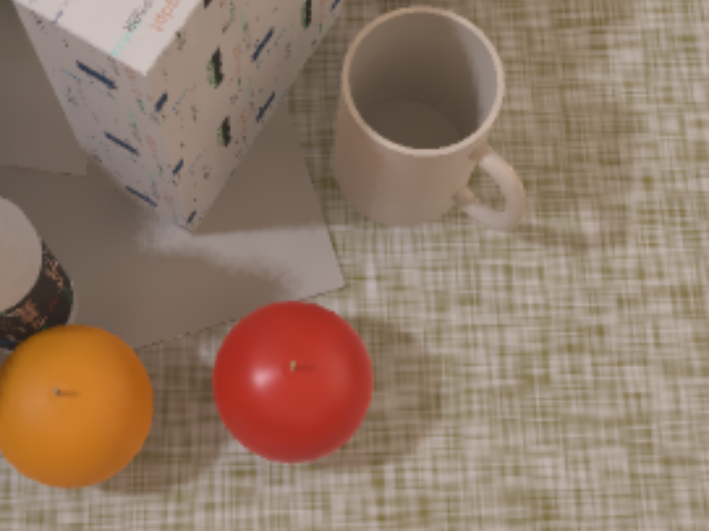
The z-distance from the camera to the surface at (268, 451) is fifty-seven centimetres.
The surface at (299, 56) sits sixty-four centimetres from the camera.
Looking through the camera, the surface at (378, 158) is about fifty-six centimetres away.
